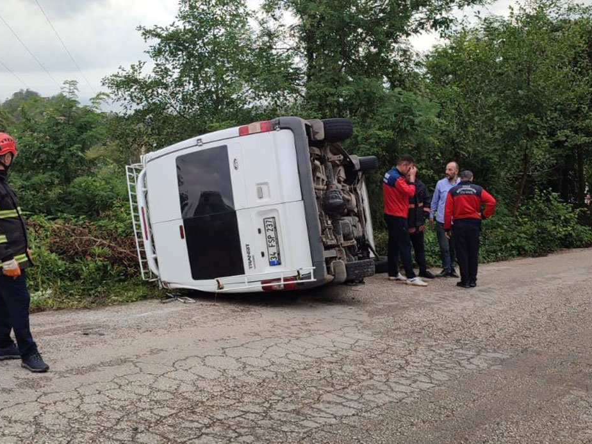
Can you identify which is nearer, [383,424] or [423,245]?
[383,424]

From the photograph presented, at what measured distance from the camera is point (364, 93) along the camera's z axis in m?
11.9

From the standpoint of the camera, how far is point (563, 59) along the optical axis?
1723 cm

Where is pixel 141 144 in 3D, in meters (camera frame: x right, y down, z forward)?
(-3.53, -1.77, 14.34)

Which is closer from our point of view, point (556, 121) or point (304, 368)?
point (304, 368)

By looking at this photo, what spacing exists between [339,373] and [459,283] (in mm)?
4821

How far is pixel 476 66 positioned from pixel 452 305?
10.9 m

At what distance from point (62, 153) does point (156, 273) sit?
4.58m

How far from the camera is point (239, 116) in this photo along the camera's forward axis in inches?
499

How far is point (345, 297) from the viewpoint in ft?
28.0

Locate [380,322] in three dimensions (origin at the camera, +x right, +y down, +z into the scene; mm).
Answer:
(939, 1116, 7059)

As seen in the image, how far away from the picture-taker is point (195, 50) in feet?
45.1

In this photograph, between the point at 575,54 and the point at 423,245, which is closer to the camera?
the point at 423,245

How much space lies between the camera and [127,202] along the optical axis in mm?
10954

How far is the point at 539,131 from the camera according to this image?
1629 cm

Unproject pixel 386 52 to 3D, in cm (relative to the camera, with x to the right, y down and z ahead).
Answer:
(180, -338, 1269)

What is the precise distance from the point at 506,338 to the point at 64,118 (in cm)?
924

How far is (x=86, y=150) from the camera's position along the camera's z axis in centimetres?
1228

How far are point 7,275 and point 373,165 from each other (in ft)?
19.1

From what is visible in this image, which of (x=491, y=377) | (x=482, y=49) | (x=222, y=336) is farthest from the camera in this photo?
(x=482, y=49)

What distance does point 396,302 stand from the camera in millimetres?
8199

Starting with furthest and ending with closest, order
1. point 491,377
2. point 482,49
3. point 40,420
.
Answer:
point 482,49 → point 491,377 → point 40,420

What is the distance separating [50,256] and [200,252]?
7.74ft
